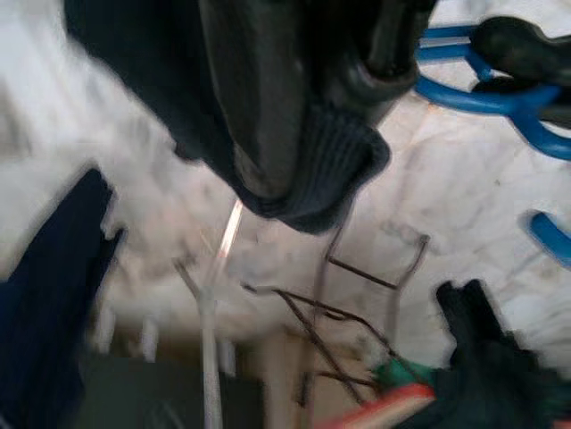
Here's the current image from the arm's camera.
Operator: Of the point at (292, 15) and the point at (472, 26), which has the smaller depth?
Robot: point at (292, 15)
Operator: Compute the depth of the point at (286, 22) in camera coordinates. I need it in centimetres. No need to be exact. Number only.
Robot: 7
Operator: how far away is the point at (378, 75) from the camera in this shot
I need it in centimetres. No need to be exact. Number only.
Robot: 8
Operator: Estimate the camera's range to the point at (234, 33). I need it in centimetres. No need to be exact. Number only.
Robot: 7
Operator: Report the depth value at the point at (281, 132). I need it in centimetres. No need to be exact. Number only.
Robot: 8
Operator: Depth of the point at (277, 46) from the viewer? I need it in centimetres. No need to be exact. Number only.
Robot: 7
